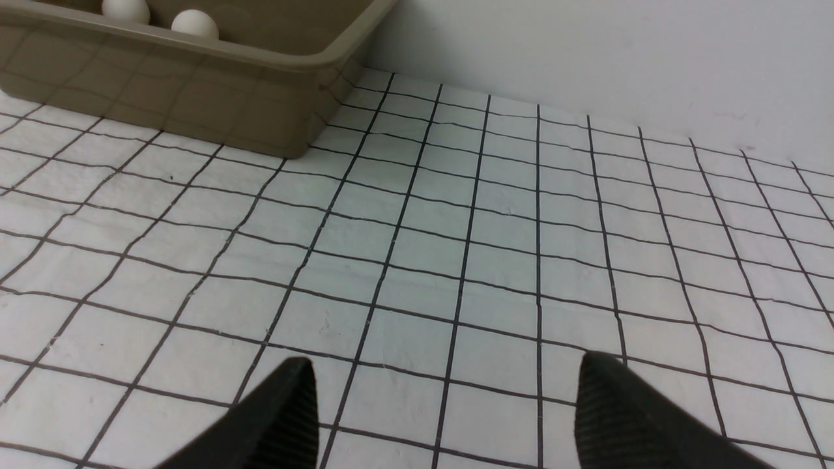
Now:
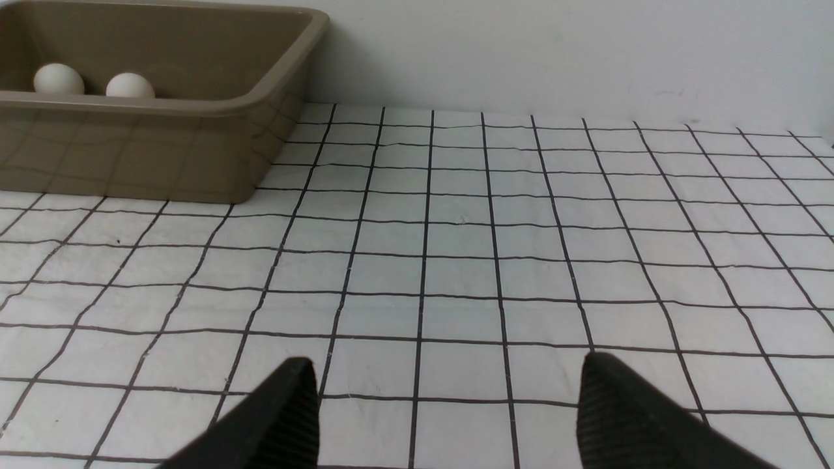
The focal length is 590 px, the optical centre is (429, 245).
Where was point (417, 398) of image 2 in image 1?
[448, 380]
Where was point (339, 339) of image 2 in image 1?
[378, 309]
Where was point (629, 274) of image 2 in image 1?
[668, 292]
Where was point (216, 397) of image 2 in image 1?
[256, 346]
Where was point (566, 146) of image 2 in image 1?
[619, 153]
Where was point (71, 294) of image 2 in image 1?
[122, 223]
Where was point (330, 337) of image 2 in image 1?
[369, 306]
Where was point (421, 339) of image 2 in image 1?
[457, 322]
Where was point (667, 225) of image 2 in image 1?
[711, 249]
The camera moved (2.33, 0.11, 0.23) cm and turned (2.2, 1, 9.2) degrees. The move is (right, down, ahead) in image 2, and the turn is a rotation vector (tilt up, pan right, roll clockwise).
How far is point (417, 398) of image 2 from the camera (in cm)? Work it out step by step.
In image 1: (448, 380)
Lens distortion: small
With the camera's turn undone = (448, 380) rotated by (-2.2, -1, -9.2) degrees = (461, 400)
Parallax in x = 461 - 417 = 44 px
Pixels from centre = 461 - 429 = 32 px
Depth = (focal length × move right - pixels from centre × move ahead) / parallax = (590 × 2.33 - 32 × 0.23) / 44 = (1374.7 - 7.36) / 44 = 1367.34 / 44 = 31.1 cm
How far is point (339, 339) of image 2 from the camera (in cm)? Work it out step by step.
In image 1: (378, 309)
Lens distortion: small
With the camera's turn undone = (378, 309) rotated by (-2.2, -1, -9.2) degrees = (380, 340)
Parallax in x = 380 - 339 = 41 px
Pixels from centre = 380 - 429 = -49 px
Depth = (focal length × move right - pixels from centre × move ahead) / parallax = (590 × 2.33 - (-49) × 0.23) / 41 = (1374.7 - (-11.27)) / 41 = 1385.97 / 41 = 33.8 cm
